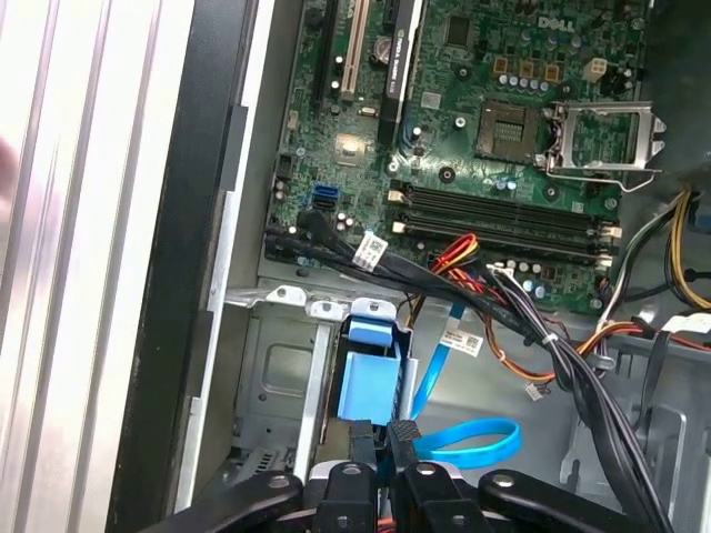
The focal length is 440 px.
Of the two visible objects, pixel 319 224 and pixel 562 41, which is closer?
pixel 319 224

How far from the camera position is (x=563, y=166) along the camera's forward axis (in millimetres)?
304

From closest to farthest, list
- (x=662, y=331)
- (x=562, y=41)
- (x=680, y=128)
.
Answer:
(x=662, y=331) → (x=680, y=128) → (x=562, y=41)

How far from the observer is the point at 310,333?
325 mm

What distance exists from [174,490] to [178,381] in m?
0.041

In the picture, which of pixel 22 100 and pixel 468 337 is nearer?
pixel 468 337

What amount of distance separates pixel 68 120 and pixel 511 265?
13.58 inches

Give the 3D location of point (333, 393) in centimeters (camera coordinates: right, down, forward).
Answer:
(-0.8, 4.9, 17.5)

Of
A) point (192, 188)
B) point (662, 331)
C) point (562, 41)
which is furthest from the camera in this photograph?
point (562, 41)

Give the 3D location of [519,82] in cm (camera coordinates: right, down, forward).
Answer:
(11.9, -13.5, 31.3)

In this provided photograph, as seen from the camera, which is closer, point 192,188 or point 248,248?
point 192,188

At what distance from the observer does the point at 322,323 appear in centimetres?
17.4

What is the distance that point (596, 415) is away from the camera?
223mm

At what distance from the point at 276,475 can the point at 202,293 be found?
7.5 cm

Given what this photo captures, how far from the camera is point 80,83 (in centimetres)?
33.3

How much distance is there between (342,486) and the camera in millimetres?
105

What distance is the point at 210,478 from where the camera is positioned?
0.872 feet

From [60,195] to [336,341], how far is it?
27.8 cm

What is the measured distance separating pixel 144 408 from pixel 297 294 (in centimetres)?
6.7

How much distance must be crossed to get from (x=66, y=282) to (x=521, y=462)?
368 mm

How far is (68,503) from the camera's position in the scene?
0.328m

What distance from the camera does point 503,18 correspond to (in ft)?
1.035

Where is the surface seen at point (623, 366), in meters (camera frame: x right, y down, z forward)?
(0.167, 0.059, 0.269)
